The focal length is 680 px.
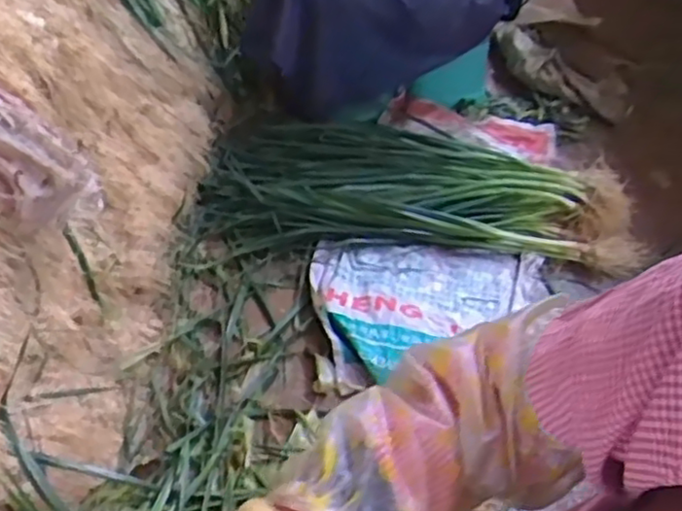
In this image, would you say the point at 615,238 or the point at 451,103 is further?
the point at 451,103

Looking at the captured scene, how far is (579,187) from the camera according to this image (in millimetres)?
1387

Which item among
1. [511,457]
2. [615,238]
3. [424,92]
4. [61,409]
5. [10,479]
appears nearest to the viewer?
[511,457]

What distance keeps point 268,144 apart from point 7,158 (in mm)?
863

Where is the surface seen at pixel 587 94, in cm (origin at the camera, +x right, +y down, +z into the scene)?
(66.8, -43.7, 185.6)

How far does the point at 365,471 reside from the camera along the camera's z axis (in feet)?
1.36

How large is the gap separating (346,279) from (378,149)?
356 mm

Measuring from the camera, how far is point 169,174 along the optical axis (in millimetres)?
1209

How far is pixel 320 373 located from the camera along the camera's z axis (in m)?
1.12

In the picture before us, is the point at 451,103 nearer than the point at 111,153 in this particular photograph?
No

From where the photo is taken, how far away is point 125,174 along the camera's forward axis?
112.0cm

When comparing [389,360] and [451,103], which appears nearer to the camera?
[389,360]

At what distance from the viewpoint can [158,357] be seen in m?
1.10

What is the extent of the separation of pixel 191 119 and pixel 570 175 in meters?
0.78

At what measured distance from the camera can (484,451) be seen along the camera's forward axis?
1.423ft

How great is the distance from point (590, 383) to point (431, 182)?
1047 mm

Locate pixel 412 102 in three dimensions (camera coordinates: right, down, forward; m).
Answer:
(0.170, -0.362, 1.615)

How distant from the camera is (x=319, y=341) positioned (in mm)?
1151

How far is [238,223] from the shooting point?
4.316ft

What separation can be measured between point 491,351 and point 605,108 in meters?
1.58

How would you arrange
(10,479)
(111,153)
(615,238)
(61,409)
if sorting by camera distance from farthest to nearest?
(615,238)
(111,153)
(61,409)
(10,479)

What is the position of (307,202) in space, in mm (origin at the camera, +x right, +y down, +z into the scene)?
(-64, -102, 1318)

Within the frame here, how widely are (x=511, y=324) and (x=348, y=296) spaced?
2.453 feet
